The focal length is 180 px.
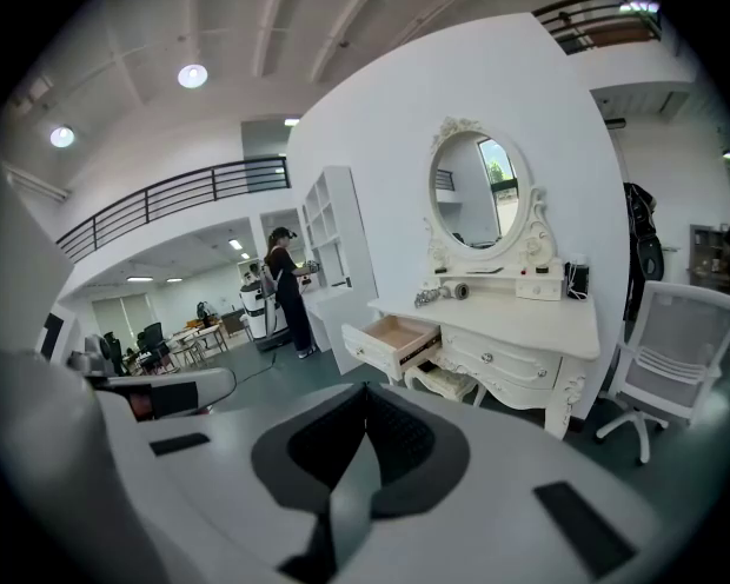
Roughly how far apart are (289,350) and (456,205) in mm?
2511

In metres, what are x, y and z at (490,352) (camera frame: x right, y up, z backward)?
(0.371, -0.179, -0.446)

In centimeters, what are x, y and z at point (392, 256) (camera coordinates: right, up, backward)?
(21.6, 28.1, -136.7)

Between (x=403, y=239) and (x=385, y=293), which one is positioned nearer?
(x=403, y=239)

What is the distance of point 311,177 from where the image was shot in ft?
7.550

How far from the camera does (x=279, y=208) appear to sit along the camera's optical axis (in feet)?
10.516

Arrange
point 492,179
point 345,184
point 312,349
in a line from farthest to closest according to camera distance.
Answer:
1. point 312,349
2. point 345,184
3. point 492,179

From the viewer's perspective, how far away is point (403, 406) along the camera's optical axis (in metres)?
0.074

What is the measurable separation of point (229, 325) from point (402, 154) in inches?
189.64

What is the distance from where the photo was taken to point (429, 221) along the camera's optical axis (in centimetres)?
94.7

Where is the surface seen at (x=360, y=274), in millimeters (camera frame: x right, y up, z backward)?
(-38, 156, -1619)

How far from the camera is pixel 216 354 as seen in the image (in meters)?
2.693

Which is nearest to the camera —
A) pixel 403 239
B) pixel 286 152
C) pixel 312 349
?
pixel 403 239

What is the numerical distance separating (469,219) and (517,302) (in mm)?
467

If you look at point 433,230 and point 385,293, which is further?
point 385,293

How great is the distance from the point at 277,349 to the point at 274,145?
14.494 ft

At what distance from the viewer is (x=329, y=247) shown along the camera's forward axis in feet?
7.016

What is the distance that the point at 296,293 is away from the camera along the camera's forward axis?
1.900 metres

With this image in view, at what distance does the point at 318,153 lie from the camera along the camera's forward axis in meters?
1.924

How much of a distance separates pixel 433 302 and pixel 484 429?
2.495 feet

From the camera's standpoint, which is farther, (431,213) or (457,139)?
(431,213)

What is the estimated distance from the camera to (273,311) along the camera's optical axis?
1.751 metres

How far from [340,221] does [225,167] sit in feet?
11.381
